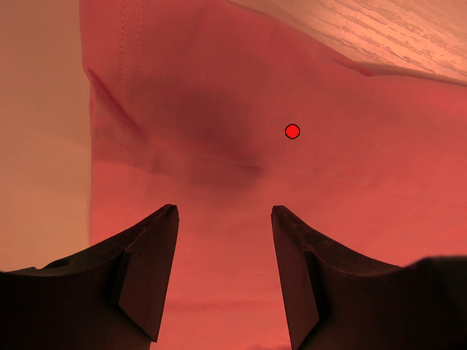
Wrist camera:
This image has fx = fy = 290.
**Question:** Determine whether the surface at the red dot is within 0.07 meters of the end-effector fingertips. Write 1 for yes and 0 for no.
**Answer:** 1

